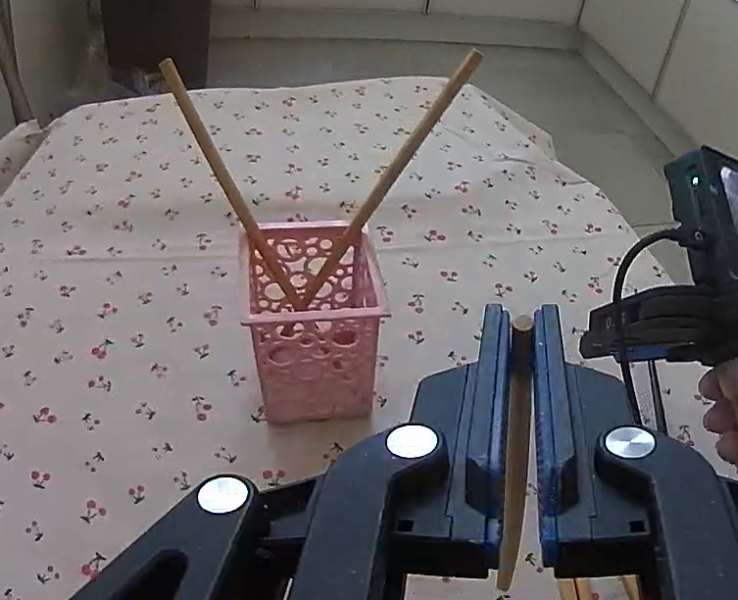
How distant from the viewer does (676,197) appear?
0.875 feet

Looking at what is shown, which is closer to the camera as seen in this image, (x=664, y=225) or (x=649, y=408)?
(x=649, y=408)

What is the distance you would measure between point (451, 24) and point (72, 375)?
1236 mm

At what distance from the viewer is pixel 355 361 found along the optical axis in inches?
13.16

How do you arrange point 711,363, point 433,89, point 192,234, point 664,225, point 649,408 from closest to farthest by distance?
1. point 711,363
2. point 649,408
3. point 192,234
4. point 433,89
5. point 664,225

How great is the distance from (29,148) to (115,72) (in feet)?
1.701

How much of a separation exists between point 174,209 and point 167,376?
6.46 inches

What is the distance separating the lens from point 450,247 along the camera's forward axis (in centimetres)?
49.3

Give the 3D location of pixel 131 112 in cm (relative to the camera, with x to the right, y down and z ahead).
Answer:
(-26.2, -18.2, 59.1)

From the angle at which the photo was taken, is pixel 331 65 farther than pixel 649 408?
Yes

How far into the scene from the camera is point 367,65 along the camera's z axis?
1253 mm

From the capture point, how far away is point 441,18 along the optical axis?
1298mm

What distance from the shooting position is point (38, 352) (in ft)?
1.267

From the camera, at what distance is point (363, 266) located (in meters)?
0.345

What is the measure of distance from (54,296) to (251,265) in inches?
7.89

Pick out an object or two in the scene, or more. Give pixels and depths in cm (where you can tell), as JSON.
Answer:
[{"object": "cherry-print tablecloth", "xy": [66, 322], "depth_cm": 40.8}, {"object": "pink perforated holder", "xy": [316, 322], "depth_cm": 30.3}, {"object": "bamboo chopstick", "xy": [514, 459]}]

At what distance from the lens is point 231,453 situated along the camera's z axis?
0.356 metres

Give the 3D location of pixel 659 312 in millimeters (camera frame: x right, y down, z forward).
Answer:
(127, 9, 246)
